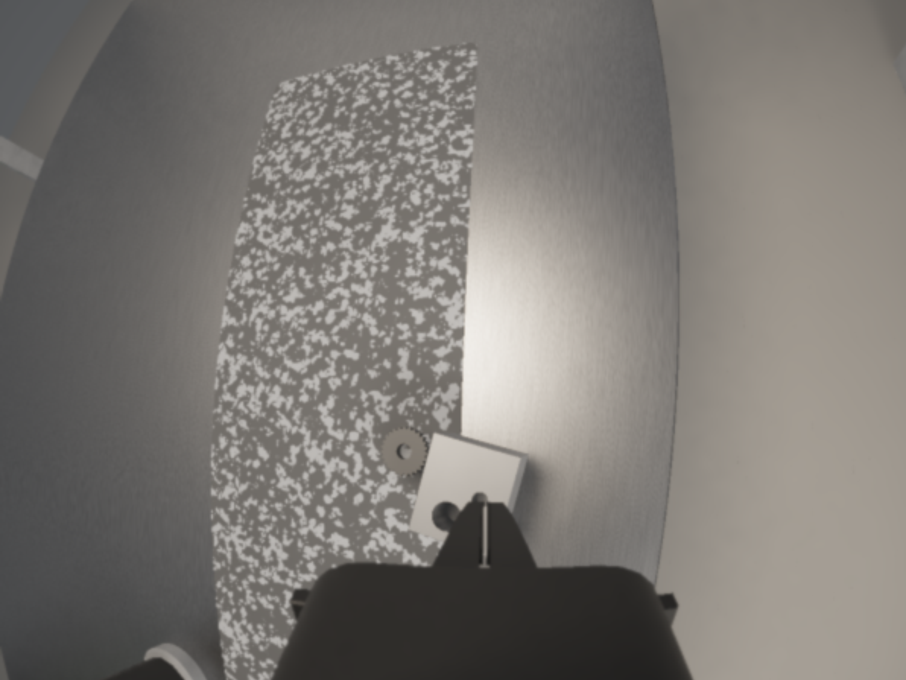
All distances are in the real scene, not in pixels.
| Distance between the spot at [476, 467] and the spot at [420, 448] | 6 cm |
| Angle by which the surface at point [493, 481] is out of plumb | 90 deg |
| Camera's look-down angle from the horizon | 72 deg |
